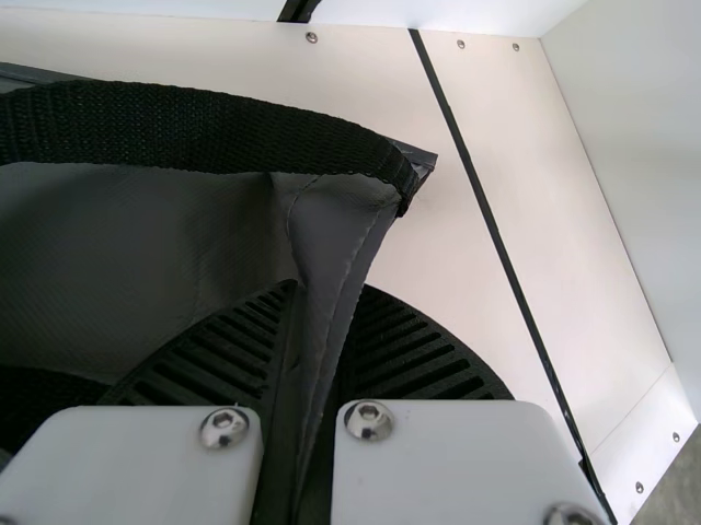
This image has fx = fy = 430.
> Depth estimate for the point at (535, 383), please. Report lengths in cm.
52.3 cm.
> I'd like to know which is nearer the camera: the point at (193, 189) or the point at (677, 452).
The point at (193, 189).
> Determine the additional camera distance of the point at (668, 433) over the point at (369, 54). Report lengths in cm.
13.7 cm.
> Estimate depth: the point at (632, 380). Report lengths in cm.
63.6 cm.
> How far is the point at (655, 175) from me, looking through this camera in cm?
66.4 cm.
